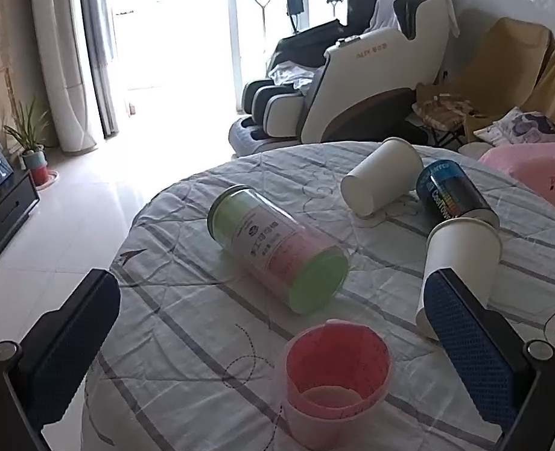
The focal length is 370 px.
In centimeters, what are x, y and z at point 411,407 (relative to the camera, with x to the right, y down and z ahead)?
(9.3, 13.2, 23.0)

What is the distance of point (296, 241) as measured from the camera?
296mm

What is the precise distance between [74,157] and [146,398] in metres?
2.54

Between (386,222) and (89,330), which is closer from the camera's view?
(89,330)

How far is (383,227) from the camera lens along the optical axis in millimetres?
408

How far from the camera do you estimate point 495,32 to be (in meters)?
1.66

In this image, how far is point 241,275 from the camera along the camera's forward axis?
35.6cm

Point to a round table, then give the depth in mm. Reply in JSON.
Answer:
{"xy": [218, 419], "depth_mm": 232}

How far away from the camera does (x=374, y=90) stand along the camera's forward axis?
180.0 centimetres

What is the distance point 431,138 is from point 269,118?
3.097 feet

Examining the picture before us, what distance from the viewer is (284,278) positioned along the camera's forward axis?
0.953ft

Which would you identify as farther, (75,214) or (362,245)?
(75,214)

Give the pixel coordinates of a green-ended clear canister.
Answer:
[278, 248]

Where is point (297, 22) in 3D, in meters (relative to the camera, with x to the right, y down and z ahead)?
(0.135, -1.278, 2.106)

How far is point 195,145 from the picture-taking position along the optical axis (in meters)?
2.37

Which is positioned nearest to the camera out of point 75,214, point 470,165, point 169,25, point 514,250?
point 514,250

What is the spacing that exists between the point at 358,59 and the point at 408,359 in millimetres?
1680

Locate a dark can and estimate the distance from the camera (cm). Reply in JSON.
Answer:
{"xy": [456, 193], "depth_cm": 35.3}

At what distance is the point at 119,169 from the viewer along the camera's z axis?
7.045ft

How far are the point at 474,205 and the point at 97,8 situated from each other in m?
2.80

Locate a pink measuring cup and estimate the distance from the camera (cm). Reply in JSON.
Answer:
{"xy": [333, 383], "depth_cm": 24.9}
